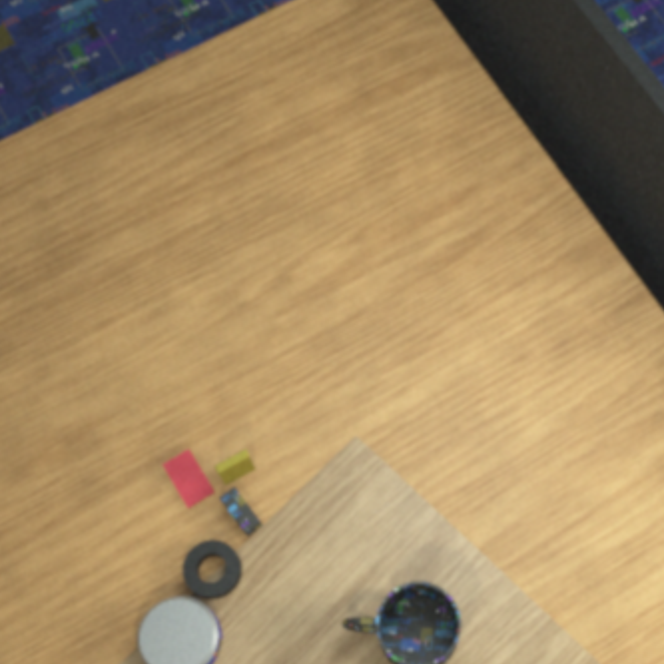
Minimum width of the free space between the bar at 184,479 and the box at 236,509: 1.4 centimetres
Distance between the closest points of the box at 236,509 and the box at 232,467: 1.2 centimetres
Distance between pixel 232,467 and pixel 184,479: 7.4 centimetres
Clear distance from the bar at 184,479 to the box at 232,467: 1.3 centimetres
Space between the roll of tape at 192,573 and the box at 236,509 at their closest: 2.0 centimetres
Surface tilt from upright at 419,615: 90 degrees
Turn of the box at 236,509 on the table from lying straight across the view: 54 degrees
